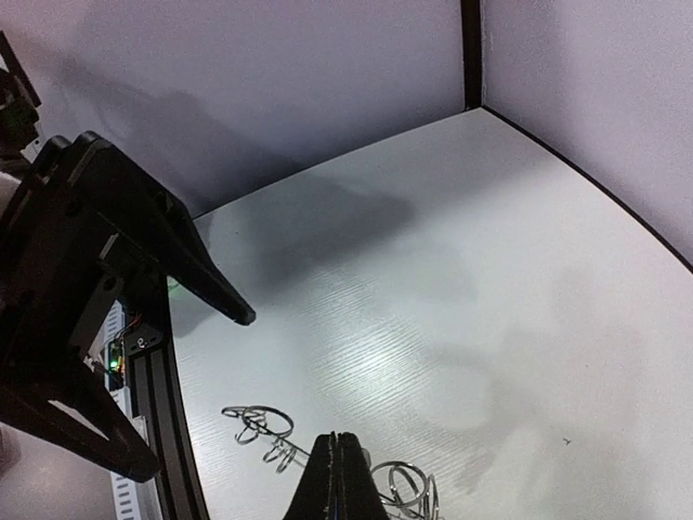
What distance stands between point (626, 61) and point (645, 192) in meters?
0.203

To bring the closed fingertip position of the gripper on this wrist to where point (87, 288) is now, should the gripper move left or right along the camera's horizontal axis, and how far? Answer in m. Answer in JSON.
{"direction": "left", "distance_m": 0.114}

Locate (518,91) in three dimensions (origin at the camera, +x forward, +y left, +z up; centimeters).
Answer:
(63.0, -36.4, 34.0)

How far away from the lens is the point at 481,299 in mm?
426

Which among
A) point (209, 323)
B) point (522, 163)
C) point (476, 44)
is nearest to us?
point (209, 323)

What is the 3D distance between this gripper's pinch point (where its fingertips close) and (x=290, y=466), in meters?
0.300

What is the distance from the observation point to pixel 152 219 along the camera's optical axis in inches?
4.37

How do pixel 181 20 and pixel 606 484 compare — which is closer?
pixel 606 484

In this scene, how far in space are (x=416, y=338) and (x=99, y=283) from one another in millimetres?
342

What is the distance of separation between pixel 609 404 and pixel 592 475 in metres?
0.080

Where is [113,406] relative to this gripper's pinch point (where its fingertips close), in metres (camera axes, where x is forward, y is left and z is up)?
(0.044, 0.101, -0.014)

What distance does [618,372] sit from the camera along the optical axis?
0.321m

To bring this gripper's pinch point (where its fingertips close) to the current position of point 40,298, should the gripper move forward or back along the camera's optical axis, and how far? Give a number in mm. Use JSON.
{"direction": "forward", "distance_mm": 21}

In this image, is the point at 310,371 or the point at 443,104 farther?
the point at 443,104

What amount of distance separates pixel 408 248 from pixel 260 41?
1.360ft

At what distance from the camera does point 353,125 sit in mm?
713

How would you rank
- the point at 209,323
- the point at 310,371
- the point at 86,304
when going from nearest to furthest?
1. the point at 86,304
2. the point at 310,371
3. the point at 209,323

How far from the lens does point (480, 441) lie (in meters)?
0.321

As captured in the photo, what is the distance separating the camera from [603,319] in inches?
14.42

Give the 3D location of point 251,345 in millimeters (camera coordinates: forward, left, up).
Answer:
(450, 106, -105)

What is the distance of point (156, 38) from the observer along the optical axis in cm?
46.0

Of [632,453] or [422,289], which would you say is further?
[422,289]

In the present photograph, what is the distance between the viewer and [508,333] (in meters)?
0.389

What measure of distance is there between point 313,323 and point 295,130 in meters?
0.395

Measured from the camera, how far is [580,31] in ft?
1.344

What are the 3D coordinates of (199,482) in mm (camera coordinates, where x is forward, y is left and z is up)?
(342, 151, -244)

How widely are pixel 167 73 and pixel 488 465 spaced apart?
27.07 inches
